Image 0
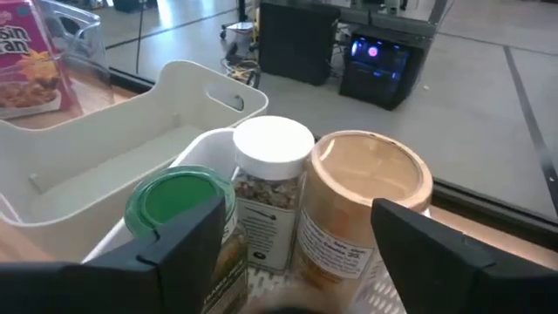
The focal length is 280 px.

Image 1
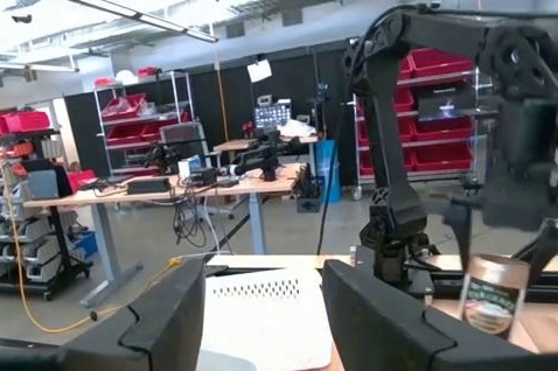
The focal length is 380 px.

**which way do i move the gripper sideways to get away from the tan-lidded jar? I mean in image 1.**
left

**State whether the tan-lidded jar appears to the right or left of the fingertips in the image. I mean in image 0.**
right

